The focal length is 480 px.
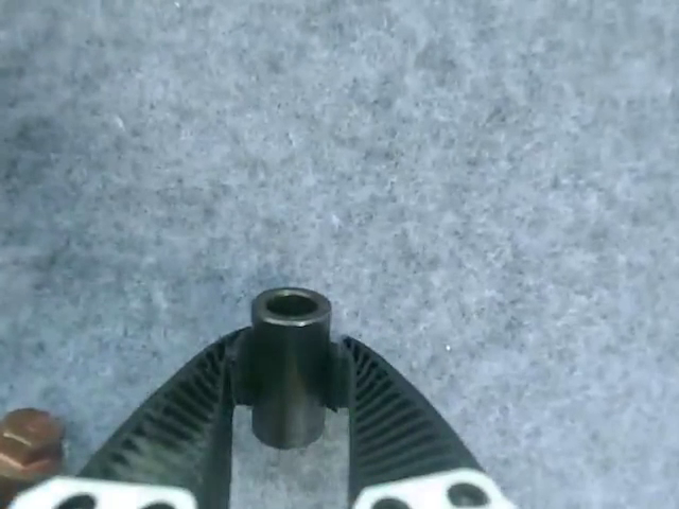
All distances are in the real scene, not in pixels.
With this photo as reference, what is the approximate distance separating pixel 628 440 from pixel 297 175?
0.11 meters

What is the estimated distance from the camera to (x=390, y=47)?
5.03 inches

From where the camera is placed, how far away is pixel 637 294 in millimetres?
125

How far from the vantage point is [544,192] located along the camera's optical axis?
12.6 centimetres

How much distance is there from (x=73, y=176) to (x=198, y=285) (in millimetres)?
46

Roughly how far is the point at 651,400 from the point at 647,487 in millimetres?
23

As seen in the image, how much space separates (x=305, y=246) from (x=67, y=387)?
0.252 feet

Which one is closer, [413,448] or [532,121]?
[413,448]

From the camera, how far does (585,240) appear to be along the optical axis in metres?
0.13

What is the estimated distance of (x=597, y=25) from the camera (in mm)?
125

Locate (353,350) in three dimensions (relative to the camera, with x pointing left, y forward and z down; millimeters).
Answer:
(-2, 116, 23)

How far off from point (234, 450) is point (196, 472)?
0.06 metres

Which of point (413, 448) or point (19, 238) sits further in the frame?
point (19, 238)

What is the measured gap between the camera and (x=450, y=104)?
0.417 ft

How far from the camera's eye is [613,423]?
0.413 ft

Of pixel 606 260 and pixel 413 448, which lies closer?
pixel 413 448

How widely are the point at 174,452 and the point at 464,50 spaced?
0.12m

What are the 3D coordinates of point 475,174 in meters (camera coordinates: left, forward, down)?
(-0.034, 0.127, -0.021)

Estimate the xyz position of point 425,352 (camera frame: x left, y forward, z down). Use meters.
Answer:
(-0.021, 0.128, 0.026)

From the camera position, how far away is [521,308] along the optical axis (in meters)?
0.13

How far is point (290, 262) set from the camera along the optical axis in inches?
5.09
